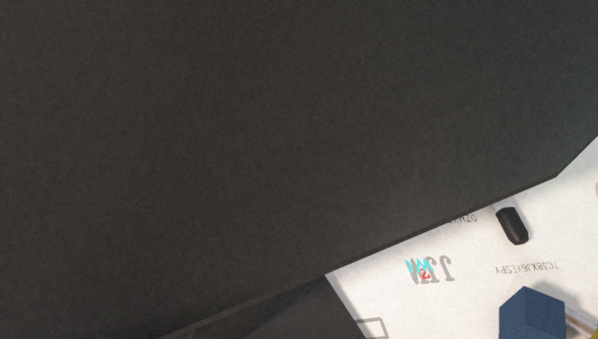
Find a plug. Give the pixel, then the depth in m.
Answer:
[510,222], 0.705 m

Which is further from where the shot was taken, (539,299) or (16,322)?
(539,299)

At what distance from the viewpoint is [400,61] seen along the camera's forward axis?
30.9cm

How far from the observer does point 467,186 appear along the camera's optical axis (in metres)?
0.507

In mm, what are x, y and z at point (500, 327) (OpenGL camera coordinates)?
(153, -120, -643)

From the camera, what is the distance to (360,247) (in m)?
0.485

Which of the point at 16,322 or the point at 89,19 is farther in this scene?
the point at 16,322

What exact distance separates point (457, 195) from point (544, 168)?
0.337 feet

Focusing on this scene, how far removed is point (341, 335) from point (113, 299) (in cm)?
26.0

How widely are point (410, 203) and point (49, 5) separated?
1.019 feet

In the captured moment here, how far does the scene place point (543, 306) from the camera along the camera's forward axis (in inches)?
24.69

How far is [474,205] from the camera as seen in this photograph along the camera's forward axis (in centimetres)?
55.6

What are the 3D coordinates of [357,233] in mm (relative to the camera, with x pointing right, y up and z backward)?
(32, -35, -459)

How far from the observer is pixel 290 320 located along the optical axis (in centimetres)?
56.6

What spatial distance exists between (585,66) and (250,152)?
22.3cm

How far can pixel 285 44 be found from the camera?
0.254 m

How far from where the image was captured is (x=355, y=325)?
1.913ft

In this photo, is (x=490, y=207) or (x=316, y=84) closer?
(x=316, y=84)
